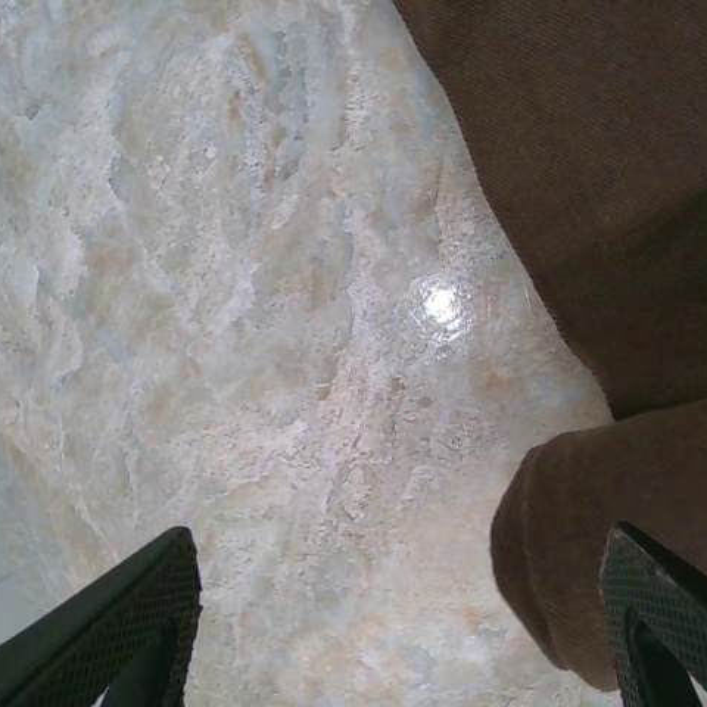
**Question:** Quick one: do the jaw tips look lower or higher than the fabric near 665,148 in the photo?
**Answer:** The jaw tips are lower in the photo.

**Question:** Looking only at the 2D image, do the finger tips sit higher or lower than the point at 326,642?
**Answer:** In the 2D image, the finger tips appear higher than the point at 326,642.

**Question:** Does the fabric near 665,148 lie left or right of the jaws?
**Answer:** Right for the fabric near 665,148.

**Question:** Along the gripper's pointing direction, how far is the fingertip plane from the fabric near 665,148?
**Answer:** Still 107 millimeters.

